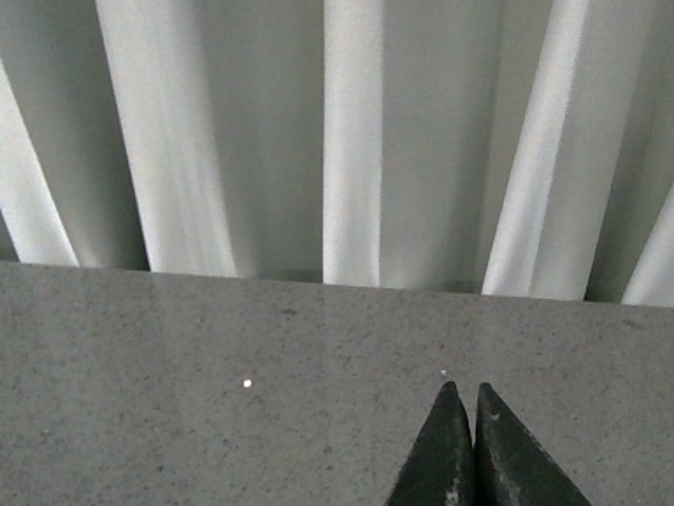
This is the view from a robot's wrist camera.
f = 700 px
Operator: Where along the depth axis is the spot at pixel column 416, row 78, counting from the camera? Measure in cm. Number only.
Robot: 48.4
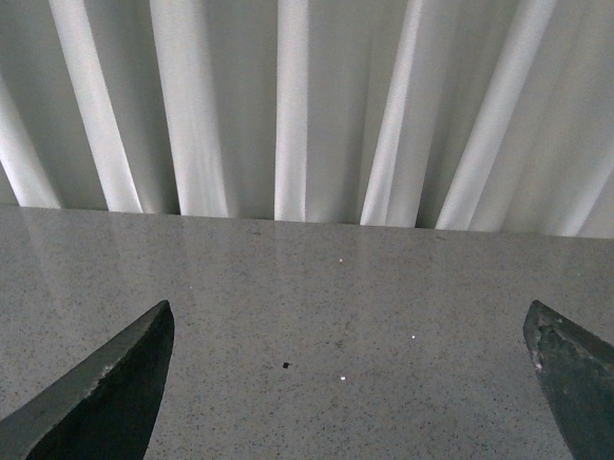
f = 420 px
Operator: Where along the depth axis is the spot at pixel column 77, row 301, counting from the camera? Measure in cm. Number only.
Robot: 50.5
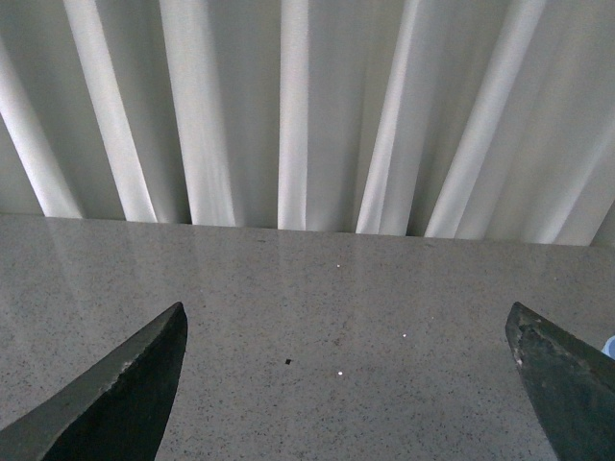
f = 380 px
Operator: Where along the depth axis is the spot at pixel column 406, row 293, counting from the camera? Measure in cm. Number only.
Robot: 53.7
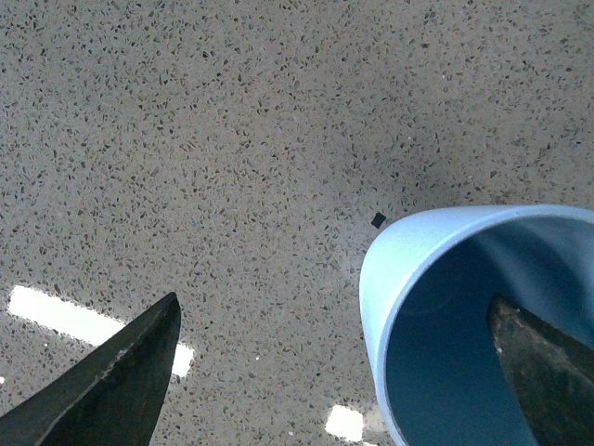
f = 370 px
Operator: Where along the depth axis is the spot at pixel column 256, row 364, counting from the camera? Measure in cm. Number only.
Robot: 20.0
